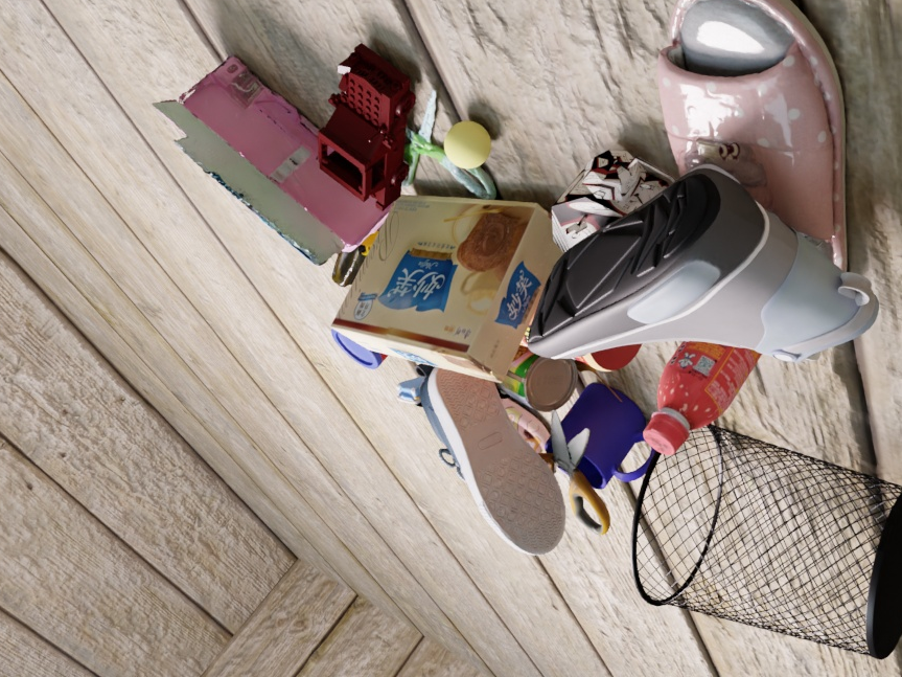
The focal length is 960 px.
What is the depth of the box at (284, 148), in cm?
95.7
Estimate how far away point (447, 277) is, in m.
0.862
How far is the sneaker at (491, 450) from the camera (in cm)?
101.3
